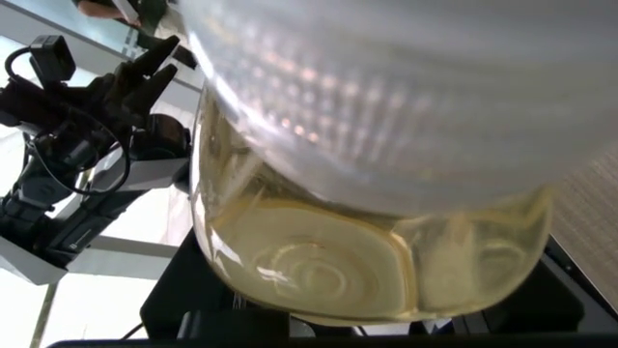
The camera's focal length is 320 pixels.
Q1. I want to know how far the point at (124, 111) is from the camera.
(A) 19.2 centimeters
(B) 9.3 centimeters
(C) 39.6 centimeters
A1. C

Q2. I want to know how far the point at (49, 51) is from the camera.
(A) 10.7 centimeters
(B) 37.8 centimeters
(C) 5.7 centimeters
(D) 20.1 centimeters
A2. B

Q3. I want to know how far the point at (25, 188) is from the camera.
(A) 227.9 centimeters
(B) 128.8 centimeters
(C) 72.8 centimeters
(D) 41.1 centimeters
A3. D

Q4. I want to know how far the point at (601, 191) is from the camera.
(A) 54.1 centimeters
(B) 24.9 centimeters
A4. B

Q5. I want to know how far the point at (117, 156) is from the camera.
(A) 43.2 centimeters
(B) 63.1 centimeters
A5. A

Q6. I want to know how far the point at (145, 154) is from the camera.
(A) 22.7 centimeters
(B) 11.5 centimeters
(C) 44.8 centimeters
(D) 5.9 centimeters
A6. C

